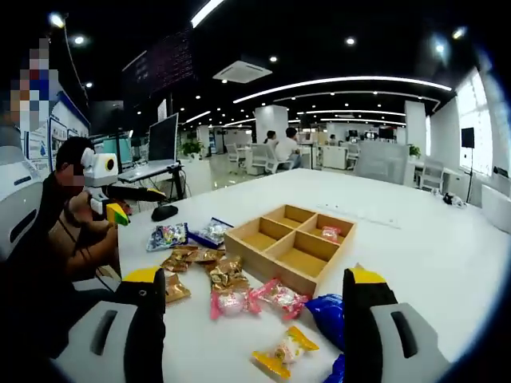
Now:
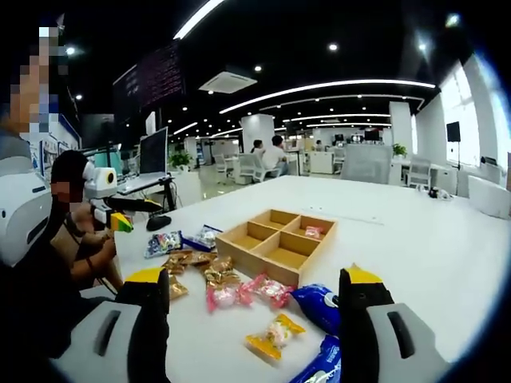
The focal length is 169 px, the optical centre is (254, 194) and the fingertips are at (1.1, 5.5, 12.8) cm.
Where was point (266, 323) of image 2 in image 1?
[276, 337]
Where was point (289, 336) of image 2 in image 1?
[300, 353]
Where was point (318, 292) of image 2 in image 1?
[336, 306]
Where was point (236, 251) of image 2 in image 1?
[246, 251]
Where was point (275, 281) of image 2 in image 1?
[289, 288]
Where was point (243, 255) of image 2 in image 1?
[253, 256]
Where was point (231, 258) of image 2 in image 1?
[240, 257]
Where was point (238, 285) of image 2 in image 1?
[246, 290]
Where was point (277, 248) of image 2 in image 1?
[292, 249]
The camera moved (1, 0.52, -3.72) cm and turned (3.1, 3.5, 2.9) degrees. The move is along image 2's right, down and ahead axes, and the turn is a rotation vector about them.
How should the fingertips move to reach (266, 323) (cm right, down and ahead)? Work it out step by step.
Match in image 1: (276, 337)
Lens distortion: too large to triangulate
Depth ~ 18.3 cm
Right of the camera ~ 1.7 cm
Down from the camera ~ 17.9 cm
Offset = (right, down, depth) - fingertips = (1.7, 17.9, 18.3) - (1.1, 5.5, 12.8) = (0.6, 12.4, 5.5) cm
Between the fingers? no
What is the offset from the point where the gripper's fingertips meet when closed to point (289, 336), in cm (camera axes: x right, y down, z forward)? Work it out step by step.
Match in image 1: (300, 353)
Lens distortion: too large to triangulate
Depth ~ 14.4 cm
Right of the camera ~ 4.2 cm
Down from the camera ~ 16.8 cm
Offset = (right, down, depth) - fingertips = (4.2, 16.8, 14.4) - (1.1, 5.5, 12.8) = (3.1, 11.3, 1.6) cm
Between the fingers? no
